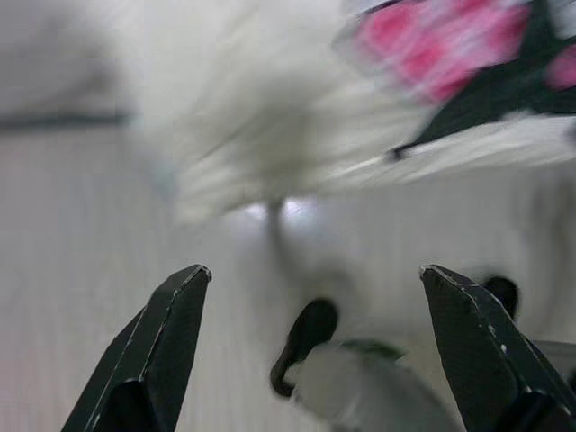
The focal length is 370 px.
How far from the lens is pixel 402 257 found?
2.087 feet

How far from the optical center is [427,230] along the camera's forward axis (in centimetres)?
63.5

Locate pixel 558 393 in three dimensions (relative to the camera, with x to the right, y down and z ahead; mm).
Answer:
(48, 32, 65)

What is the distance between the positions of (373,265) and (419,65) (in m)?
0.471

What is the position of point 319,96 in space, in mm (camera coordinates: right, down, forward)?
(16, -67, 210)

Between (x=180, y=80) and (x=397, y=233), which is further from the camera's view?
(x=397, y=233)

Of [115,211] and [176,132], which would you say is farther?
[115,211]

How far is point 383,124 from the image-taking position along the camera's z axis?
0.236 m

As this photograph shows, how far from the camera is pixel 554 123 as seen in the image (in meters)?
0.261

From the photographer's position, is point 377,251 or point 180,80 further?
point 377,251

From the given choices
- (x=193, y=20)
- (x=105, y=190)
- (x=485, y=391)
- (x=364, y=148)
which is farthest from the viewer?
(x=105, y=190)

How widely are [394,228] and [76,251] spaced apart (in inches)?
21.06

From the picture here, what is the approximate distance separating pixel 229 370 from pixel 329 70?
0.569 metres

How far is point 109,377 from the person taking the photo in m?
0.067

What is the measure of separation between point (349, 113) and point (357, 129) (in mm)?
15

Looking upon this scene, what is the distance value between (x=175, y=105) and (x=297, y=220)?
0.425 meters

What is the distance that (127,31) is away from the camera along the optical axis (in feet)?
0.630

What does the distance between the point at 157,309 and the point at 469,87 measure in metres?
0.221

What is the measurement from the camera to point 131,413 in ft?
0.229

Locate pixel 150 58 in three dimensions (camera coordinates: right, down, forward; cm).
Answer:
(-7.6, -8.4, 19.6)

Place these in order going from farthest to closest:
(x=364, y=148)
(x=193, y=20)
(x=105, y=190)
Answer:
1. (x=105, y=190)
2. (x=364, y=148)
3. (x=193, y=20)

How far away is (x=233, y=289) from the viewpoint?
61.7 cm

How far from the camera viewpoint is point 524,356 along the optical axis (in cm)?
7.2
